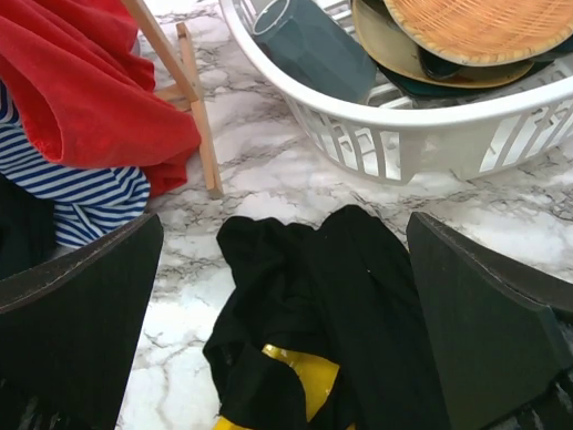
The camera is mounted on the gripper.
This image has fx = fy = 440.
How far must the arm move sideways so the gripper is aligned with the fabric seen at <29, 2>? [centimeters] Just the number. Use signs: + is right.
=> -18.8
In gripper-forward terms, how far away is the fabric seen at <29, 2> from the tips? [centimeters] Just the number.
=> 21.1
